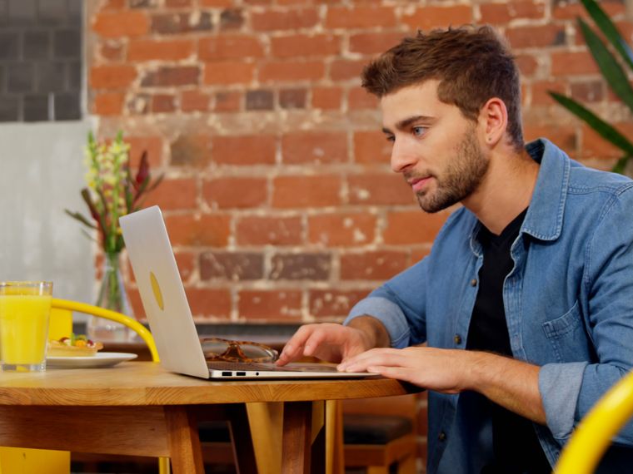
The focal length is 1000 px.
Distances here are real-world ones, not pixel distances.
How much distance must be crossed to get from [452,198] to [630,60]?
151 cm

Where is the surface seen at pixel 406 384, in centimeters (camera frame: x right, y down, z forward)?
(13, 21, 141)

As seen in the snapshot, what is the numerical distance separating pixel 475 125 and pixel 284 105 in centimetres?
163

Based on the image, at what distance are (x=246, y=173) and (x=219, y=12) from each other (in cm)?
56

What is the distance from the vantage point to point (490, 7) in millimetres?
3234

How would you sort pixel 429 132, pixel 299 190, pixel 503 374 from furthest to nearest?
pixel 299 190
pixel 429 132
pixel 503 374

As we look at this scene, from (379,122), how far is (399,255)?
0.45 meters

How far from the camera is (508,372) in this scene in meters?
1.39

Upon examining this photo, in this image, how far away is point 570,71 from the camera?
10.5 ft

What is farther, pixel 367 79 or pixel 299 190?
pixel 299 190

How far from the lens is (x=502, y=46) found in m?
1.83

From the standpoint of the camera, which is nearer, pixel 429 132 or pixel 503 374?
pixel 503 374

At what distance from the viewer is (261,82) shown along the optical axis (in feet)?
11.0

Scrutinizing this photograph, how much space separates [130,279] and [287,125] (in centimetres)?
75

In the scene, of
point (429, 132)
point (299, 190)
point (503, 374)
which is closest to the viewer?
point (503, 374)

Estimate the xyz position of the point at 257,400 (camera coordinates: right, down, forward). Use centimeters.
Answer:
(-7, 21, 125)

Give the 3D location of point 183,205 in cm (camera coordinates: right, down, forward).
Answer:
(-45, -11, 335)

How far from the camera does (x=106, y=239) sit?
2809 millimetres

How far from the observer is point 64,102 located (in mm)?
3584

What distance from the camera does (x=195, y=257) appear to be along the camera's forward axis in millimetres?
3342

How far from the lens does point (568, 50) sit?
10.5 ft

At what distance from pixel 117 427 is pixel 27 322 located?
0.35 meters

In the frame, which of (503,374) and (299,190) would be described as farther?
(299,190)
